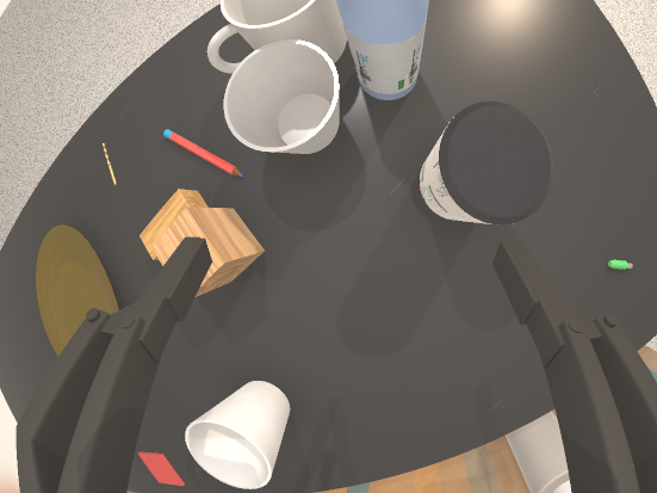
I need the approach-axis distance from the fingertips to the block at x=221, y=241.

roughly 99 millimeters

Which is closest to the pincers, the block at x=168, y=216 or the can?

the can

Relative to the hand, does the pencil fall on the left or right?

left

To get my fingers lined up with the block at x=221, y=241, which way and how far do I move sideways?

left 102 millimeters

